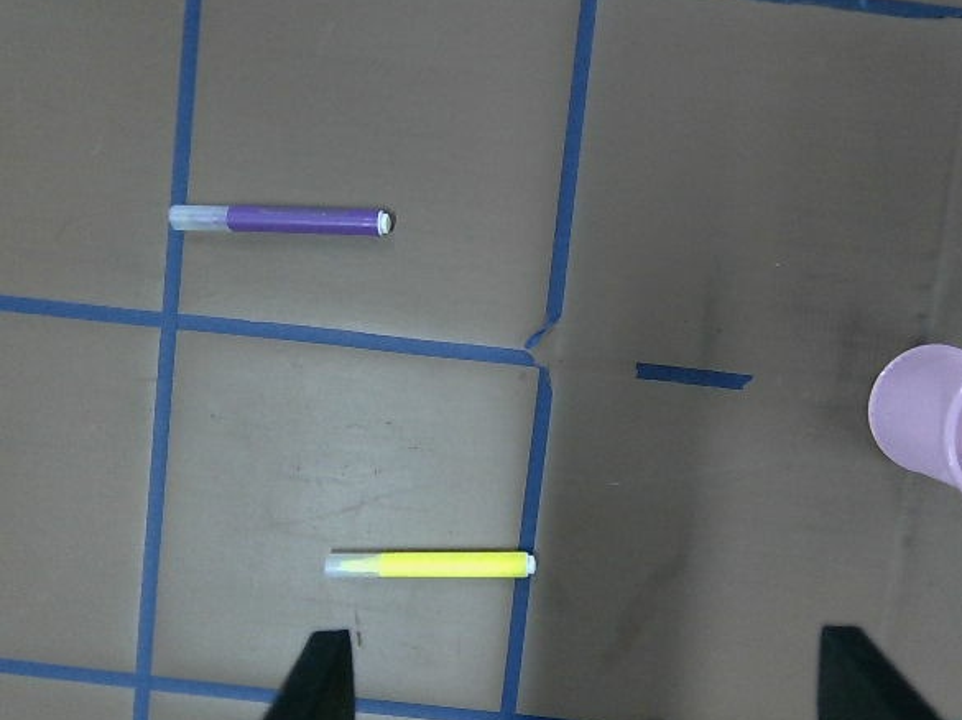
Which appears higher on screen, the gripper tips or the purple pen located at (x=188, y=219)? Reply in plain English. In the 2D image, the purple pen located at (x=188, y=219) appears higher than the gripper tips.
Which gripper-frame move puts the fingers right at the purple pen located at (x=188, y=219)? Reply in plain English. It needs 22.1 cm left, 11.3 cm up and 31.7 cm forward.
